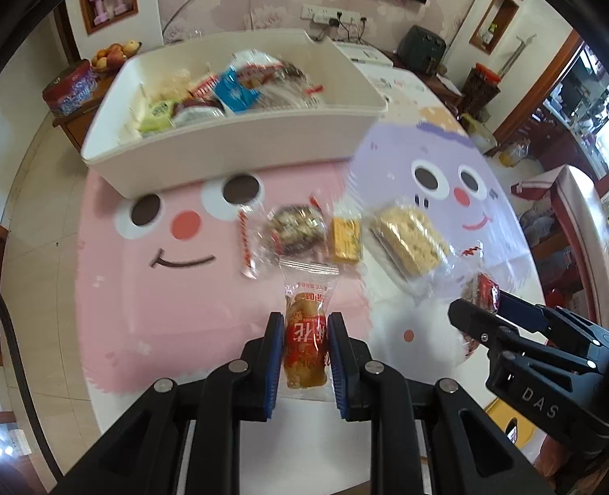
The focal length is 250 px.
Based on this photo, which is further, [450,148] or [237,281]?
[450,148]

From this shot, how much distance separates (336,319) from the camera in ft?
0.37

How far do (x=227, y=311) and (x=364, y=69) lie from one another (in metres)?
0.51

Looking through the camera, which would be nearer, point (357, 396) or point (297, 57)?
point (357, 396)

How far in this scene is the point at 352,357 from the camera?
0.281ft

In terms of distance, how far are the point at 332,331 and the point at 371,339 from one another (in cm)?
12.4

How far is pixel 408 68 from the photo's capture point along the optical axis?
1.08 metres

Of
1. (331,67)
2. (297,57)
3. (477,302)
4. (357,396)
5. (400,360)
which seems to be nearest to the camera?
(357,396)

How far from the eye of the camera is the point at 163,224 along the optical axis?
0.22 meters

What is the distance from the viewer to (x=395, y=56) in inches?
44.42

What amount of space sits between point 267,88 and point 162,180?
169 mm

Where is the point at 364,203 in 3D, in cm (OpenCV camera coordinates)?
(6.6, -4.9, 26.3)

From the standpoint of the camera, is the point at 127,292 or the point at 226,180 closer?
the point at 127,292

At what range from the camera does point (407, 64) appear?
107.1 cm

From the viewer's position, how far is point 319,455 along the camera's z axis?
163 mm

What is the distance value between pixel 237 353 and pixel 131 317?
11.0cm

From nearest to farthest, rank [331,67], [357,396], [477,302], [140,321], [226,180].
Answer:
[357,396] < [477,302] < [140,321] < [226,180] < [331,67]

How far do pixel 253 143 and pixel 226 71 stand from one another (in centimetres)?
13.6

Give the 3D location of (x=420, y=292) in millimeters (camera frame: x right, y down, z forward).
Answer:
(120, 46, 232)

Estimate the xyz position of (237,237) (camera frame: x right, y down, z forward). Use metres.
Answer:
(-0.063, -0.010, 0.228)

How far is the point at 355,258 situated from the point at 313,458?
0.19 metres

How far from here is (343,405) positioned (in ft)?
0.22

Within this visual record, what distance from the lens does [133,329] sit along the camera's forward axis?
0.591ft
